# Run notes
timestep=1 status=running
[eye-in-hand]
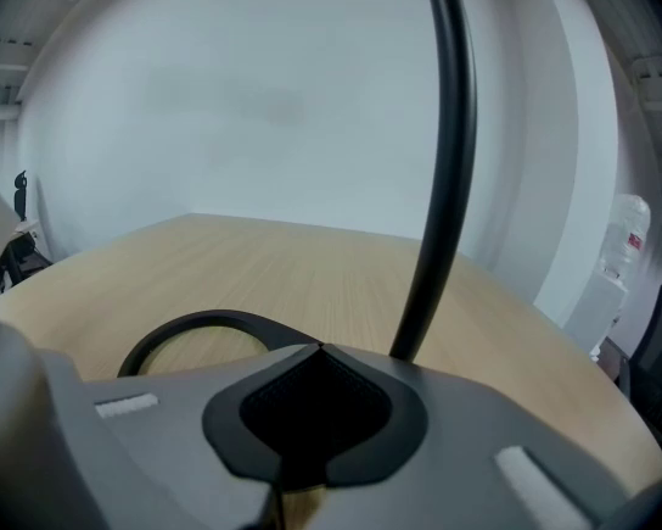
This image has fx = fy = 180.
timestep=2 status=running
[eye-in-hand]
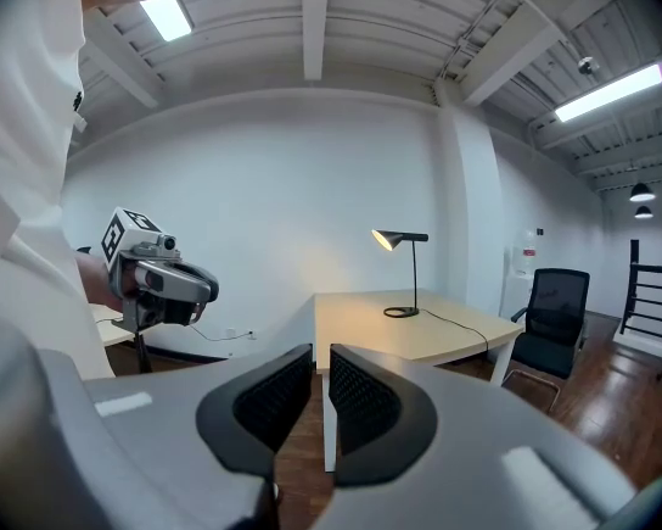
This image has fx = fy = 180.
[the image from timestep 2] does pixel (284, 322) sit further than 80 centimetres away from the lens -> Yep
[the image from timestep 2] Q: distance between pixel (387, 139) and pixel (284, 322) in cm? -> 179.2 centimetres
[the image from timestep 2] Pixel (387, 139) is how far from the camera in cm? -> 137.7 centimetres
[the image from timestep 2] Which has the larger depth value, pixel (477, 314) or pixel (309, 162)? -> Pixel (309, 162)
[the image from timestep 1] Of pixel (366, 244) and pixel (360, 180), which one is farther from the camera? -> Pixel (360, 180)
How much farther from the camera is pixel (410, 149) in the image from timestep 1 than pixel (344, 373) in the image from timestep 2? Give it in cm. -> 34.2 centimetres
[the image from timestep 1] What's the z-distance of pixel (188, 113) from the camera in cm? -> 38.0 centimetres
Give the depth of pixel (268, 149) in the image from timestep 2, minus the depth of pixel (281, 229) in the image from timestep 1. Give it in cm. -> 87.9 centimetres
